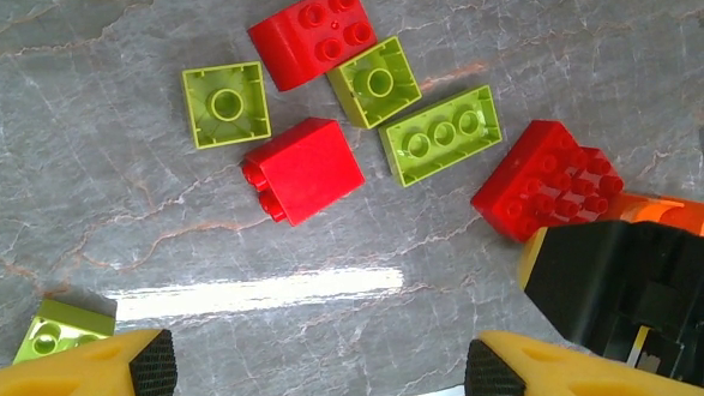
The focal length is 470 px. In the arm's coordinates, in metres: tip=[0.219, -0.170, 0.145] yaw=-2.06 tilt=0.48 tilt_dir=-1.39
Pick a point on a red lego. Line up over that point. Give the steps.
Red lego: pixel (322, 31)
Spot straight below the gripper: (211, 211)
Offset right in the image ≈ 0.049 m
Offset up in the image ≈ 0.079 m
Image right, in the arm's axes = (cos(yaw), sin(yaw)) = (cos(-2.06), sin(-2.06)) = (-0.470, -0.883)
Image up, in the arm's axes = (-sin(yaw), cos(yaw)) = (0.883, -0.470)
Move = offset right × image right + offset up × image up = 0.049 × (-0.470, -0.883) + 0.079 × (0.883, -0.470) = (0.047, -0.080) m
Goal = tip + move = (0.219, -0.170) + (0.047, -0.080) = (0.266, -0.250) m
Distance to move = √(0.047² + (-0.080)²) = 0.093 m
Lined up before the move (within 0.02 m)? 0.093 ≥ 0.02, so no
